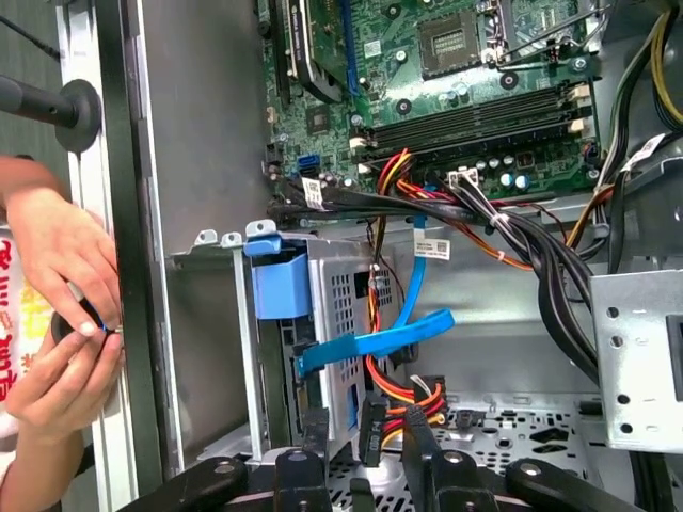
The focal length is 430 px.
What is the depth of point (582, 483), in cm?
10.1
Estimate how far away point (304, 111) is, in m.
0.352
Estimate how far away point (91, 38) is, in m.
0.481
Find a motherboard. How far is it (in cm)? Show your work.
Location: (477, 85)
Edge pixels: (267, 99), (591, 99)
Size in the image = 591 − 267 = 324 px
True size ≈ 24.6 cm
Depth = focal length × true size / size in the image = 430 × 24.6 / 324 = 32.6 cm
